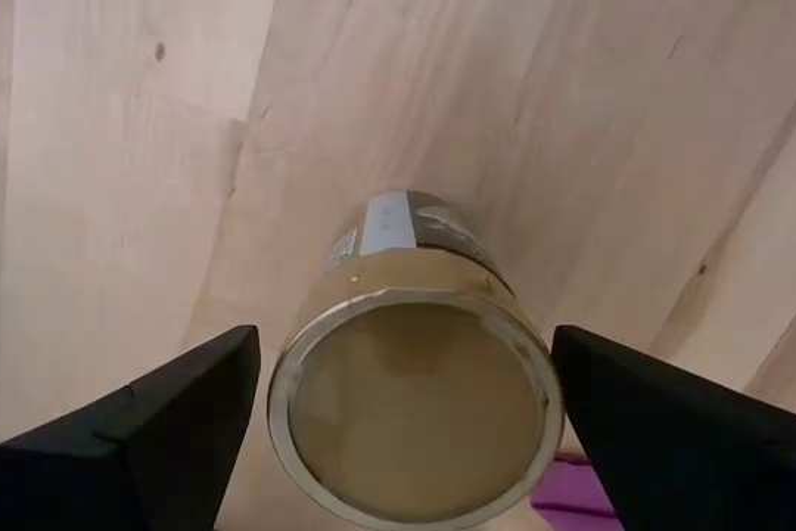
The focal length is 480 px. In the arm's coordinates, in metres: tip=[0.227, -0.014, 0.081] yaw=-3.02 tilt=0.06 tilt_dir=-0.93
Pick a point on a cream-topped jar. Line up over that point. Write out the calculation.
Cream-topped jar: pixel (416, 387)
Spot straight below the gripper: (403, 353)
Error right in the picture ≈ 0.001 m
Error up in the picture ≈ 0.003 m
Picture right, in the arm's axes = (cos(yaw), sin(yaw)) = (cos(-3.02), sin(-3.02)) = (-0.993, -0.121)
Picture up, in the arm's axes = (-sin(yaw), cos(yaw)) = (0.121, -0.993)
Move = error right × picture right + error up × picture up = 0.001 × (-0.993, -0.121) + 0.003 × (0.121, -0.993) = (-0.001, -0.003) m
New position = tip + move = (0.227, -0.014) + (-0.001, -0.003) = (0.226, -0.017) m
Distance to move = √((-0.001)² + (-0.003)²) = 0.003 m
Lined up to begin with (within 0.02 m)? 0.003 < 0.02, so yes
